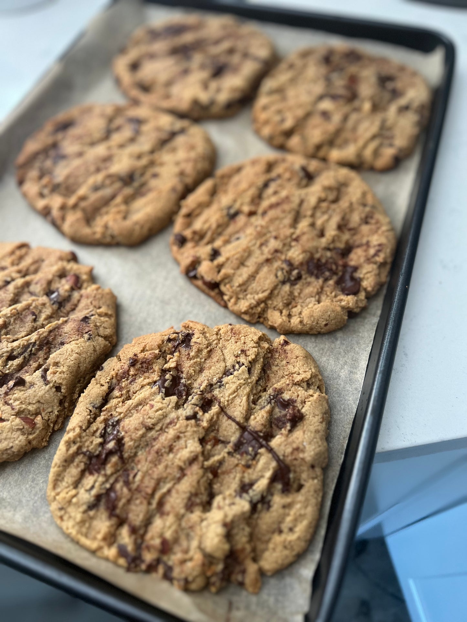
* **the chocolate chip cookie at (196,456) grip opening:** 12cm
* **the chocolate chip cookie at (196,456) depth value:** 27cm
